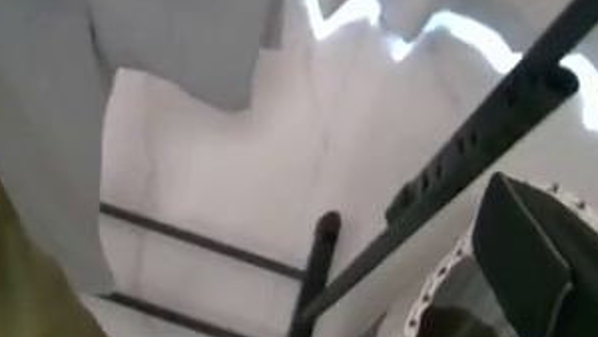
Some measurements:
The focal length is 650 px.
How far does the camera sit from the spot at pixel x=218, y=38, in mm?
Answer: About 641 millimetres
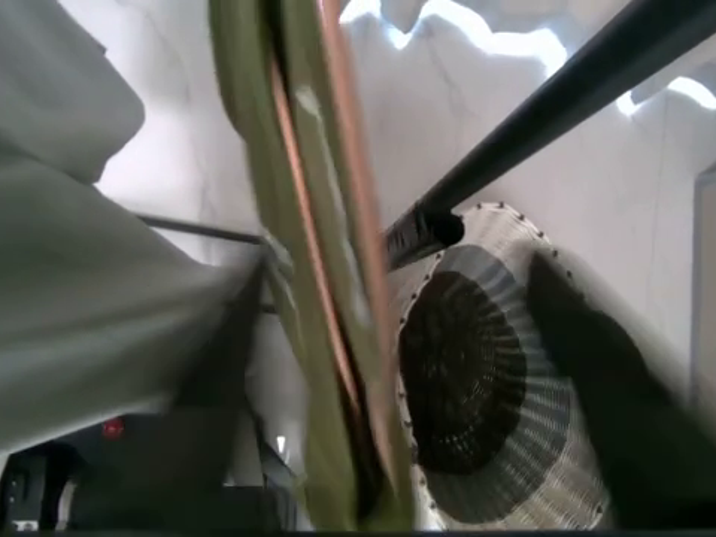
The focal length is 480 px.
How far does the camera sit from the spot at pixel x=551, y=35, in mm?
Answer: About 1166 millimetres
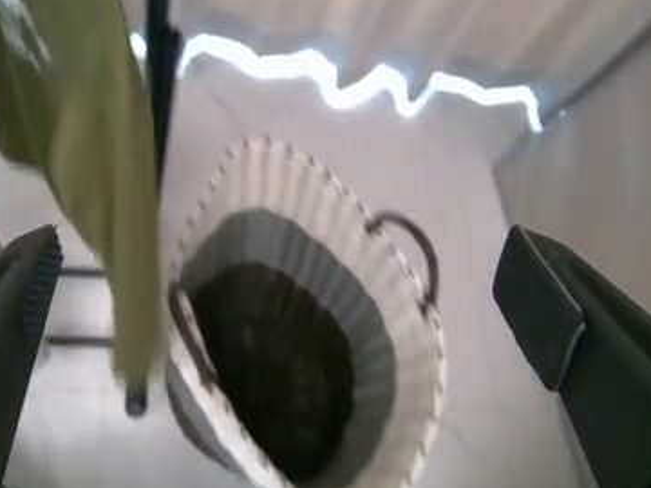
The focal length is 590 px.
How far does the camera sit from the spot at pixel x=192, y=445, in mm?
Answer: About 1049 millimetres
